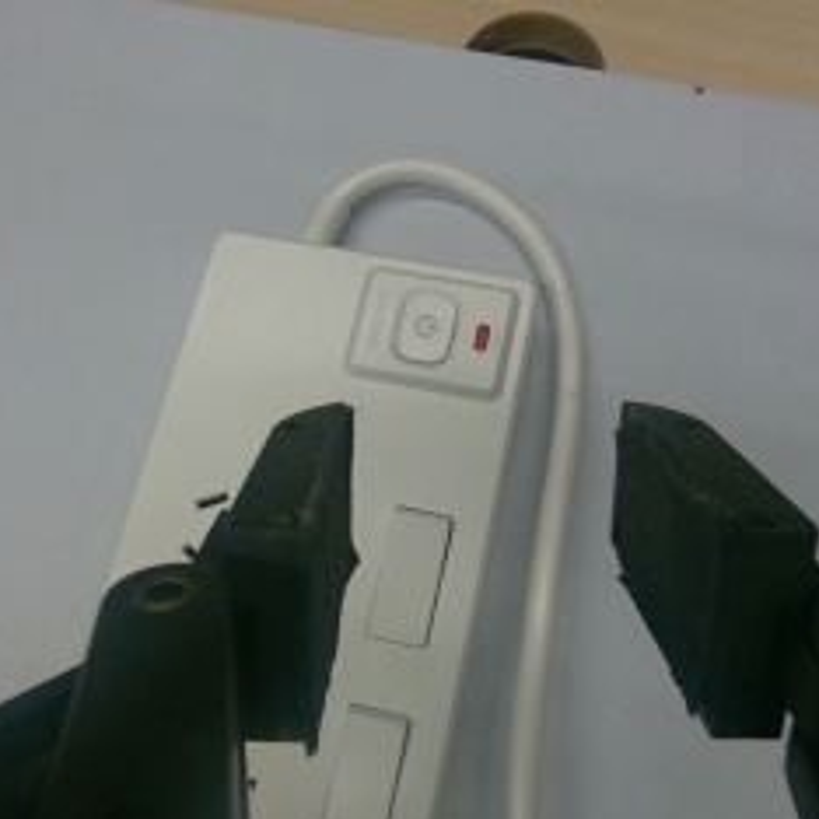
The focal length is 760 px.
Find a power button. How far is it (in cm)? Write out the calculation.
Pixel: (428, 306)
Edges: (418, 362), (432, 290)
Apparent size = √((432 − 418)² + (362 − 290)²) = 73 px
True size ≈ 1.8 cm
Depth = focal length × true size / apparent size = 760 × 1.8 / 73 = 18.7 cm
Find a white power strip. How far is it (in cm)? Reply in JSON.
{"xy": [390, 337], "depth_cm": 18.4}
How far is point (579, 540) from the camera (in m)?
0.193
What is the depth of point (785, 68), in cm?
25.0
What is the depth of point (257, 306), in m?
0.191
